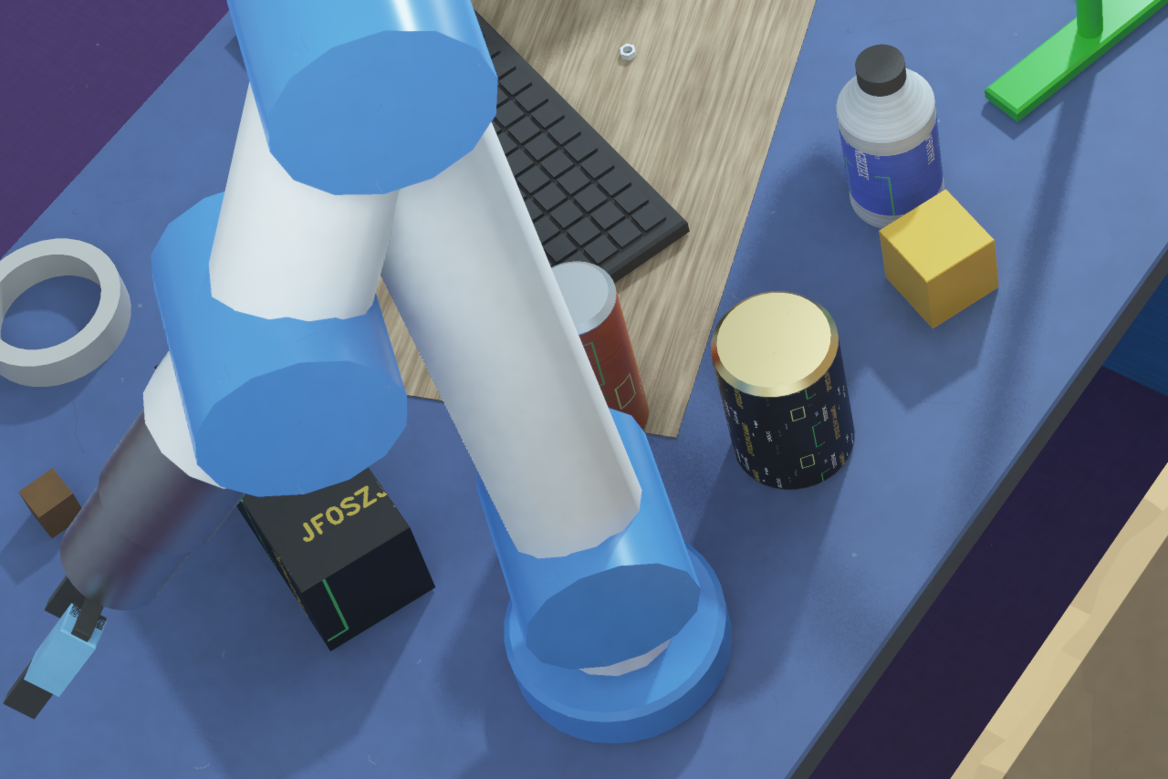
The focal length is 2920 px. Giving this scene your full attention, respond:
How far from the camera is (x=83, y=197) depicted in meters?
1.98

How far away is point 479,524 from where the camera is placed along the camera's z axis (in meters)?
1.78

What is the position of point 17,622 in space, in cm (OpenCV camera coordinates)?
(-34.8, 14.3, 179.5)

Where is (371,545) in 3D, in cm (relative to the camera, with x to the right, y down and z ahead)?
(-12.3, 9.0, 169.4)

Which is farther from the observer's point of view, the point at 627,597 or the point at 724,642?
the point at 724,642

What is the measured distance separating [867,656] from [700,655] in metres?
0.10

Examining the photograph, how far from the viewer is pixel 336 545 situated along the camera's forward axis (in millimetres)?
1698

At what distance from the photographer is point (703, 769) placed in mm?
1660

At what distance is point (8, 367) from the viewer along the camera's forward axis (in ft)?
6.17

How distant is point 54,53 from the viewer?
3.17 m

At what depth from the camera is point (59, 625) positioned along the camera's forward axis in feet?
4.82

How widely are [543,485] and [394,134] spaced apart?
31.4 cm

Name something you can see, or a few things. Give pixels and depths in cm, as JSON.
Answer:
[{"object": "bottle", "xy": [889, 137], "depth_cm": 177.2}, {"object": "block", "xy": [51, 503], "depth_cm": 180.8}]

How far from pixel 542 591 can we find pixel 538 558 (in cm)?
1.9

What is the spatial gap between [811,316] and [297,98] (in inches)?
21.98

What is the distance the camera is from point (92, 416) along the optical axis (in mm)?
1872

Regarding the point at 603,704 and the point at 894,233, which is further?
the point at 894,233

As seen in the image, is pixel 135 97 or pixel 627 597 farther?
pixel 135 97
